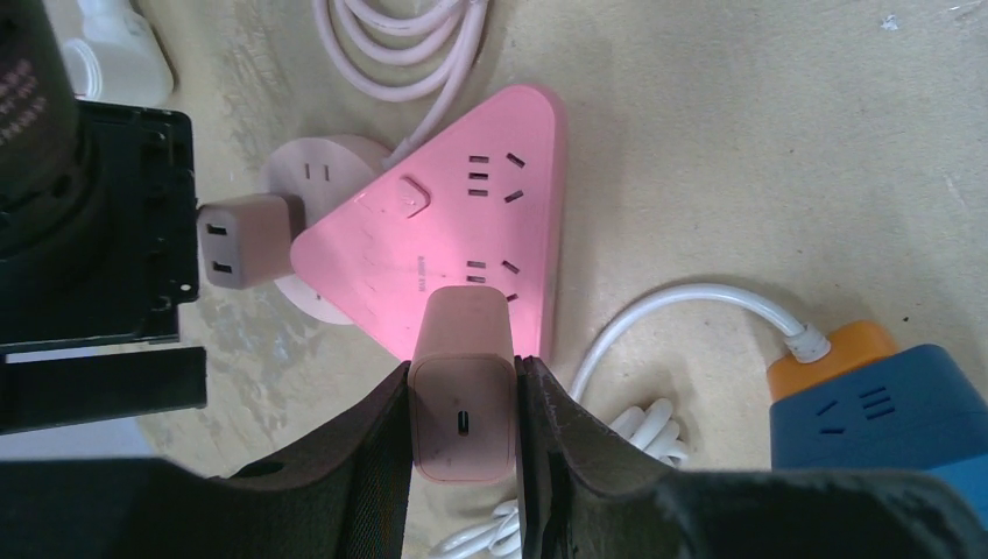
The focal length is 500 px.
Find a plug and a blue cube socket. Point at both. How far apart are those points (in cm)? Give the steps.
Plug: at (245, 226), depth ≈ 22.7 cm
Blue cube socket: at (896, 416), depth ≈ 14.4 cm
Offset across the image ≈ 24.1 cm
Depth offset = 22.7 − 14.4 = 8.3 cm
Straight-line distance = √(offset across the image² + depth offset²) = √(24.1² + 8.3²) = 25.5 cm
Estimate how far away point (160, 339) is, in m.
0.16
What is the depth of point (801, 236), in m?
0.20
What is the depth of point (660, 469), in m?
0.07
